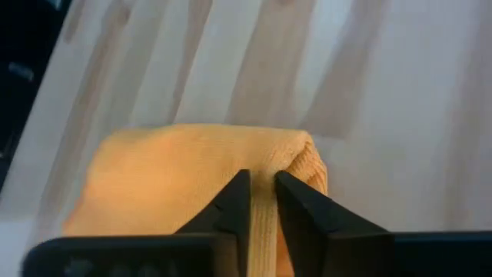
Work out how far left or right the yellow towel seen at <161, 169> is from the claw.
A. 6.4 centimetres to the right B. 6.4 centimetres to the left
B
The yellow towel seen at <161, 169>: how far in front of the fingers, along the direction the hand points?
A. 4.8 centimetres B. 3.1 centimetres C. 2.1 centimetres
A
